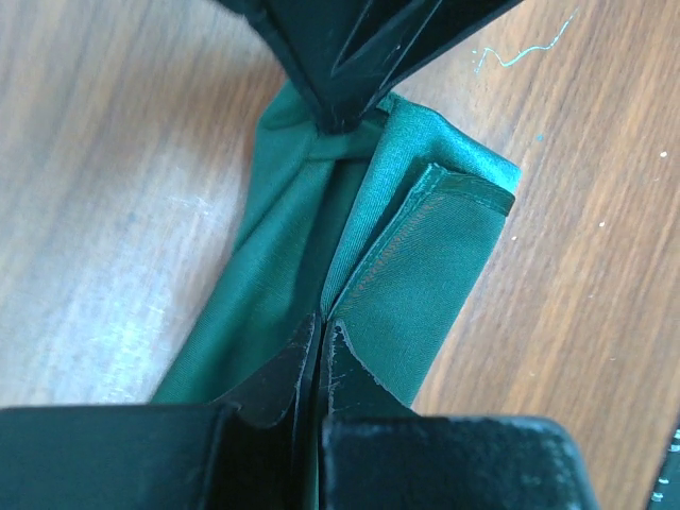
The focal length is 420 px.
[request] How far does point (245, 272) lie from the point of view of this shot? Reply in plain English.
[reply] In camera coordinates, point (245, 272) has a depth of 157 mm.
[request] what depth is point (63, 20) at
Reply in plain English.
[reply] Relative to the camera, point (63, 20) sits at a depth of 143 mm.
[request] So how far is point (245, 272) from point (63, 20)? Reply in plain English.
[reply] Taking depth into account, point (245, 272) and point (63, 20) are 108 mm apart.
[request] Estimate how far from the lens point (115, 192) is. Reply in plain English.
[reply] The photo places point (115, 192) at a depth of 150 mm.
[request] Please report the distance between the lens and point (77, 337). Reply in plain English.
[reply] The scene depth at point (77, 337) is 150 mm.
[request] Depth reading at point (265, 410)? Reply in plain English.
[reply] In this image, the depth of point (265, 410) is roughly 71 mm.
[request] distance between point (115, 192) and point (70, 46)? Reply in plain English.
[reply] Going straight from point (115, 192) to point (70, 46) covers 52 mm.
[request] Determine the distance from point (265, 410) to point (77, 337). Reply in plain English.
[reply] The actual distance between point (265, 410) and point (77, 337) is close to 116 mm.
